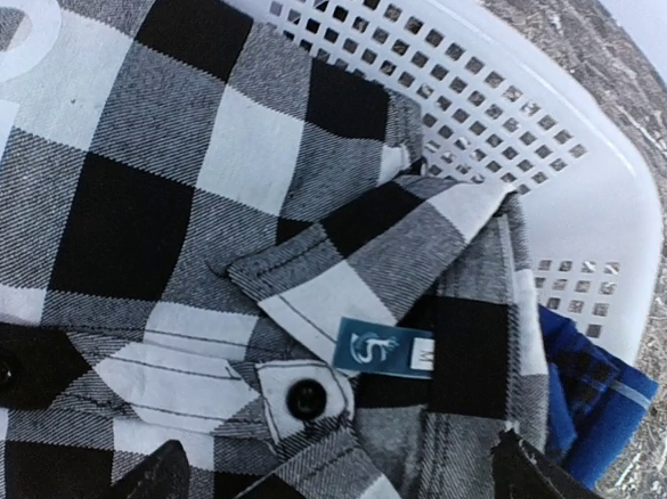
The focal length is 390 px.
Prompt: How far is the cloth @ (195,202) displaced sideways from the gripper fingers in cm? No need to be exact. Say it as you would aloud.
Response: Four centimetres left.

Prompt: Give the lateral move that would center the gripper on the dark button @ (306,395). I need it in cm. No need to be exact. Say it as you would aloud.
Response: One centimetre left.

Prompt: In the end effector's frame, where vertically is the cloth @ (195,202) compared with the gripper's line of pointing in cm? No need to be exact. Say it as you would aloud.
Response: Six centimetres up.

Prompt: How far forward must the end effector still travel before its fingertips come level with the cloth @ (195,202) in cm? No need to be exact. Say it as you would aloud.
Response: Five centimetres.

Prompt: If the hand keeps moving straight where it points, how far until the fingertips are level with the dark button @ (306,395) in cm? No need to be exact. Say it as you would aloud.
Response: Two centimetres.

